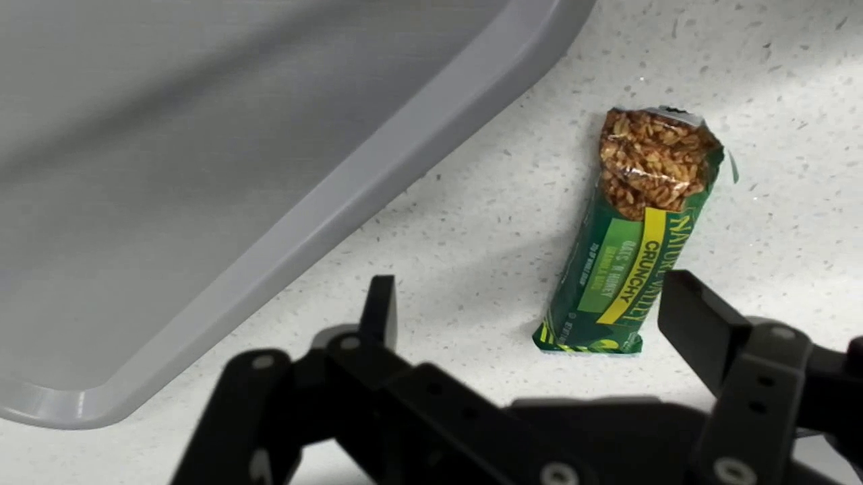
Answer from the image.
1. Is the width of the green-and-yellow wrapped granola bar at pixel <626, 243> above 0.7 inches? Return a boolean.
True
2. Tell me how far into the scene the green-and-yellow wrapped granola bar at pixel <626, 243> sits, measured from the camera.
I'd say 20.0 centimetres.
